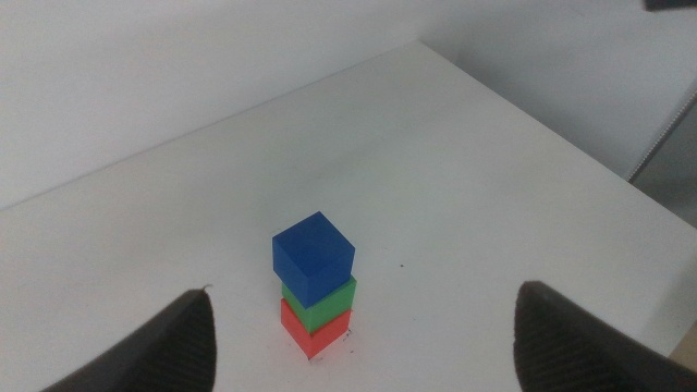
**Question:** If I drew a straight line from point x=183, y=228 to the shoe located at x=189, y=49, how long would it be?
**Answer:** not visible

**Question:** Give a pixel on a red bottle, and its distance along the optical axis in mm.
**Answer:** not found

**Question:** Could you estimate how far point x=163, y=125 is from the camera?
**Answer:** 679 mm

